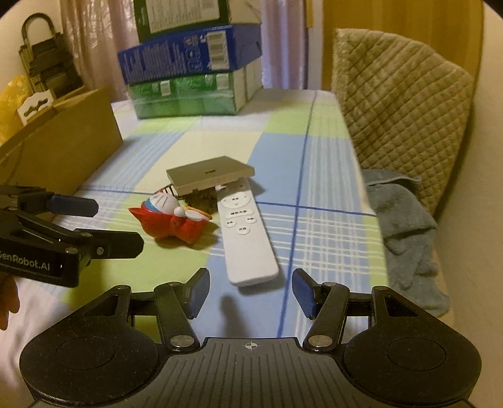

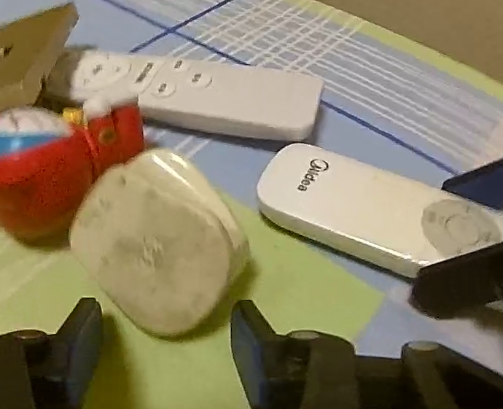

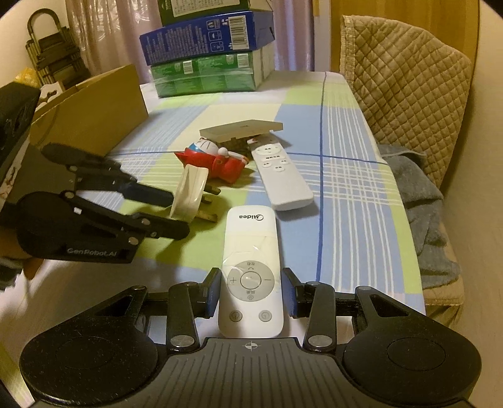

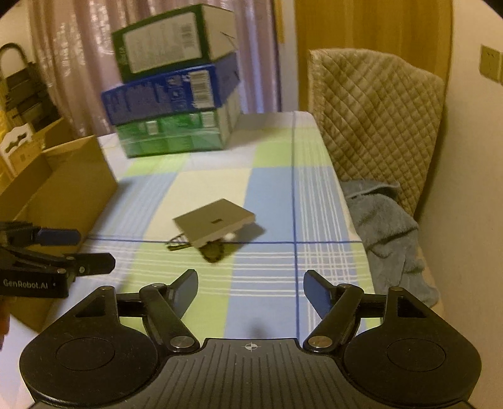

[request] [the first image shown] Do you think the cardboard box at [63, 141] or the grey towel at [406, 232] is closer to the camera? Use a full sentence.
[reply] Of the cardboard box at [63, 141] and the grey towel at [406, 232], the camera is closer to the cardboard box.
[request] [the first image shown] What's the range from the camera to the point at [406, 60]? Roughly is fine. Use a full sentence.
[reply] The scene depth at the point at [406, 60] is 0.38 m.
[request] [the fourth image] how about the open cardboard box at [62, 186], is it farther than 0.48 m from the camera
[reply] No
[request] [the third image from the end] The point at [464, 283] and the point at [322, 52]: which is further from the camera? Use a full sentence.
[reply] Between the point at [464, 283] and the point at [322, 52], the object deeper in the scene is the point at [322, 52].
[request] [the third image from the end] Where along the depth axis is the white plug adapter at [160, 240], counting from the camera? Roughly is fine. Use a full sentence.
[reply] Seen from the camera, the white plug adapter at [160, 240] lies at a depth of 0.15 m.
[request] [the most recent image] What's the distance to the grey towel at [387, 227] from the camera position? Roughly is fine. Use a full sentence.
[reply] The grey towel at [387, 227] is at a depth of 0.54 m.
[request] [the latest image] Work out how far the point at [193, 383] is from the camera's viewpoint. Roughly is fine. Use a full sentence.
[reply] The picture puts the point at [193, 383] at a depth of 0.04 m.
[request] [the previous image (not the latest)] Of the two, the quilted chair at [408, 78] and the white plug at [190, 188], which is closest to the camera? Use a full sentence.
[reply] Between the quilted chair at [408, 78] and the white plug at [190, 188], the one that comes first in depth is the white plug.
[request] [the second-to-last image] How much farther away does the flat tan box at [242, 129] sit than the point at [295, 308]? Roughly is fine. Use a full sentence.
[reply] The distance from the camera to the flat tan box at [242, 129] minus the distance to the point at [295, 308] comes out to 0.18 m.
